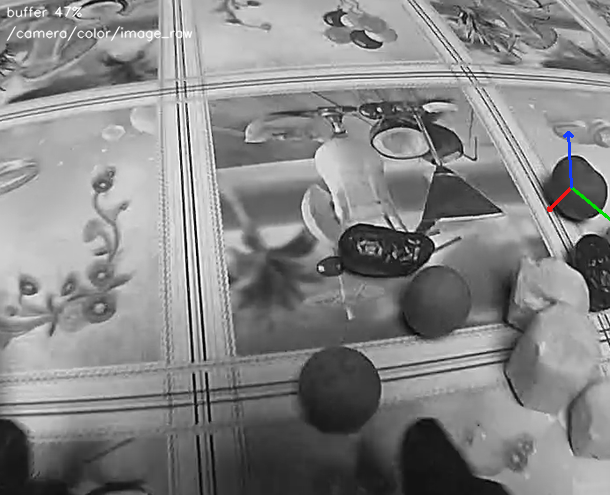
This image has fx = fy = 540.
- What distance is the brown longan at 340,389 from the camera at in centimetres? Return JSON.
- {"answer_cm": 13.4}
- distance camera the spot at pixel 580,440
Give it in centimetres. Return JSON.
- {"answer_cm": 13.8}
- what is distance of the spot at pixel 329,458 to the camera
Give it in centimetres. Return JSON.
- {"answer_cm": 13.8}
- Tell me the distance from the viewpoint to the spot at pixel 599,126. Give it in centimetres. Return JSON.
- {"answer_cm": 24.5}
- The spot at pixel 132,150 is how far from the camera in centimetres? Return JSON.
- {"answer_cm": 20.7}
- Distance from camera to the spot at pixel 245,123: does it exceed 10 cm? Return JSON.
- {"answer": true}
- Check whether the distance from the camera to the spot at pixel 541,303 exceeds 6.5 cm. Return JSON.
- {"answer": true}
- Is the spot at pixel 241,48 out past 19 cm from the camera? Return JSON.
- {"answer": true}
